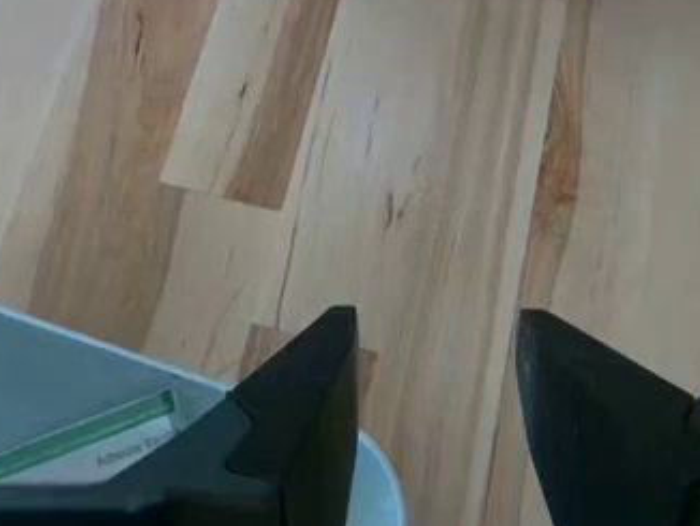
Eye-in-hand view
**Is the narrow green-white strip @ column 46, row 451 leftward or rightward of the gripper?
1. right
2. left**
2

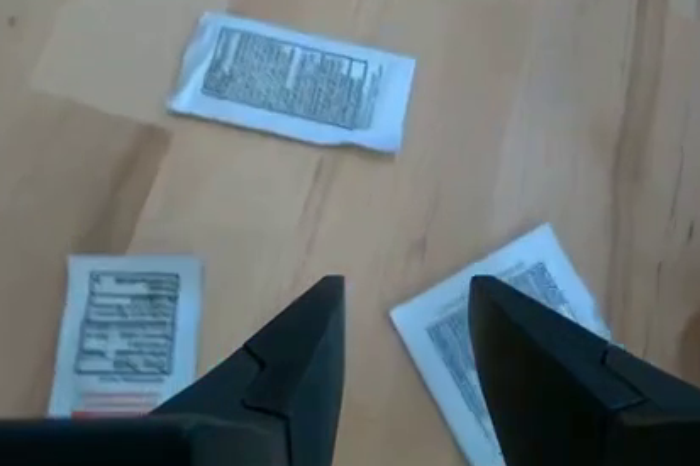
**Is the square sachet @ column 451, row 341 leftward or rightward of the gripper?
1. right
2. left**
1

